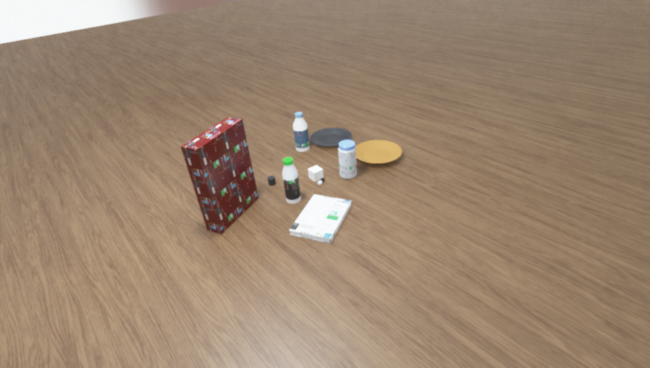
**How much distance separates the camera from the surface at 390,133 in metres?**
1.61 m, roughly.

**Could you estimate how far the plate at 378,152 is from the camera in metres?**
Roughly 1.47 m.

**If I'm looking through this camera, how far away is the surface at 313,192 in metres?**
Depth: 1.28 m.

